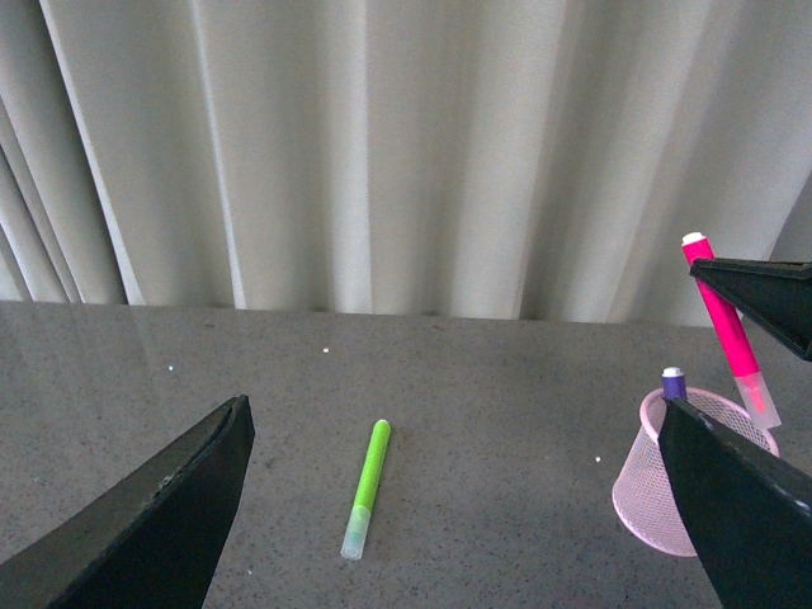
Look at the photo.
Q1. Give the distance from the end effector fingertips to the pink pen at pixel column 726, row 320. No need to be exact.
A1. About 10 in from the pink pen at pixel column 726, row 320.

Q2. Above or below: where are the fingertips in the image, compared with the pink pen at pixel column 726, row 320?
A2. In the image, the fingertips are below the pink pen at pixel column 726, row 320.

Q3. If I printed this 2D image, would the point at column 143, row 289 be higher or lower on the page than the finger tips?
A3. In the 2D image, the point at column 143, row 289 appears higher than the finger tips.

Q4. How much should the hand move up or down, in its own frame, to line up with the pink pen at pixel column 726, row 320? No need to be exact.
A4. The TCP, moving up or down in the gripper's frame to center on the pink pen at pixel column 726, row 320, needs to go 3 in down.

